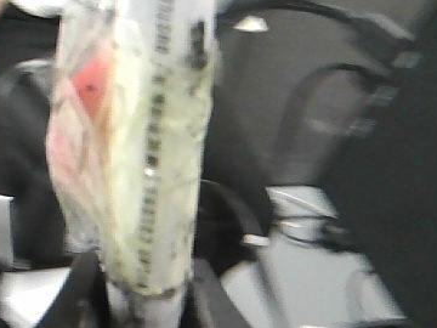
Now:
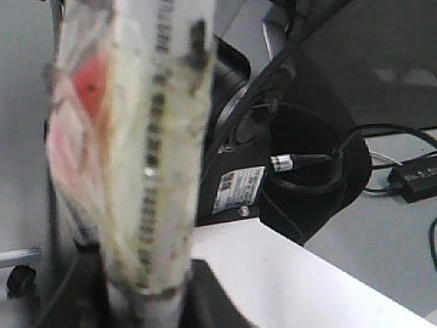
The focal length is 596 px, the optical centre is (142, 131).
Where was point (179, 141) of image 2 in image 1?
moved
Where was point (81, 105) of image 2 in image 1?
moved
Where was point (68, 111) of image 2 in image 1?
moved
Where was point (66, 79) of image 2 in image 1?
moved
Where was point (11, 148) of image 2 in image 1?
out of view
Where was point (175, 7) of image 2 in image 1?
moved
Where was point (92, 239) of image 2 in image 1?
on the gripper
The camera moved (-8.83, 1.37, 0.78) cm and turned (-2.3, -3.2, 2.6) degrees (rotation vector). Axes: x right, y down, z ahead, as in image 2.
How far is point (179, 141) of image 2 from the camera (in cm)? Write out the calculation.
Same point in image 1: it moved, so can't triangulate
Depth: about 8.5 cm
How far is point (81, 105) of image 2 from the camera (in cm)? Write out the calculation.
Same point in image 1: it moved, so can't triangulate
Depth: about 9.7 cm
